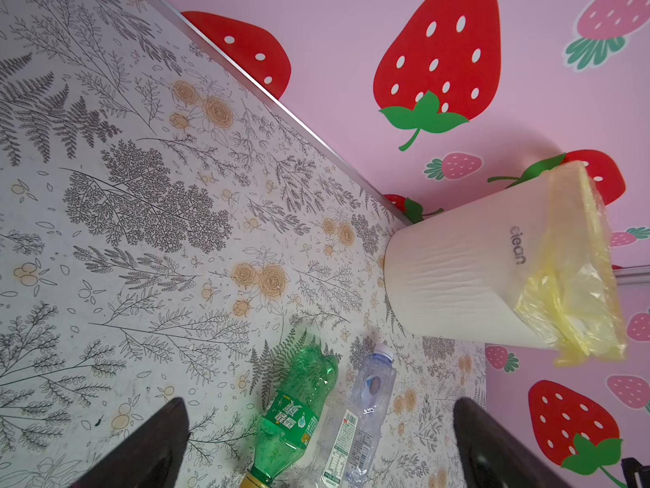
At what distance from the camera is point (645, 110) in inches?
14.74

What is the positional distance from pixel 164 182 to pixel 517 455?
1.153 feet

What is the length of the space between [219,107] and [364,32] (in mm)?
208

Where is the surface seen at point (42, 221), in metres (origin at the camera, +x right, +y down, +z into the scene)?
(-0.246, -0.019, 0.236)

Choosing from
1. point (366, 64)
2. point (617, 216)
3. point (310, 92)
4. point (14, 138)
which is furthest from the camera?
point (617, 216)

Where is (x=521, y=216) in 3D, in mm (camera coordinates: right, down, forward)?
(265, -33, 370)

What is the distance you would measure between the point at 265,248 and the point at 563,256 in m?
0.366

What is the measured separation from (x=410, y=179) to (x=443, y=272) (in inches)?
8.15

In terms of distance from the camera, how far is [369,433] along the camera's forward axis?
1.194 feet

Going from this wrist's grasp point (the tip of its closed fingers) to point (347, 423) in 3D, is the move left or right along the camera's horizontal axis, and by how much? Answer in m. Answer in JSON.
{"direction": "right", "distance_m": 0.030}

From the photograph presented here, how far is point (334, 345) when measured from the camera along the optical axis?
422 millimetres

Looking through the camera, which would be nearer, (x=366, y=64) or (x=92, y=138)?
(x=92, y=138)

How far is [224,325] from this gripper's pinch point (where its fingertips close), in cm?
25.9

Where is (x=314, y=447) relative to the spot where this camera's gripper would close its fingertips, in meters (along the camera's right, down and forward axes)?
(-0.012, 0.190, 0.249)

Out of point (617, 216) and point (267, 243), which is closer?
point (267, 243)

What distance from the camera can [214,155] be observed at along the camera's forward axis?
1.157 feet

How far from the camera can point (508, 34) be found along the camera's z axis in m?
0.335

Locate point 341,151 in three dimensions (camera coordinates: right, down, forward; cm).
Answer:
(3.1, -16.4, 53.2)

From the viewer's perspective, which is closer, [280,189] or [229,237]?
[229,237]

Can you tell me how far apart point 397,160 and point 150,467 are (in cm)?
53.3

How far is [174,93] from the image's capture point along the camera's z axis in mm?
335

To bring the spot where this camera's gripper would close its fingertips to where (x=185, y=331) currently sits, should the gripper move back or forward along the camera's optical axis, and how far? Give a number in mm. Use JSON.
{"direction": "forward", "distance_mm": 199}

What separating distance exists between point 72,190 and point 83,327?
118 millimetres

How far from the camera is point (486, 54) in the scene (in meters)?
0.355

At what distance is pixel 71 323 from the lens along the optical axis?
234mm

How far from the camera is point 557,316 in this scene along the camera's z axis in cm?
33.0

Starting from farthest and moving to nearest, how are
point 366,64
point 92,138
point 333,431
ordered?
point 366,64
point 333,431
point 92,138
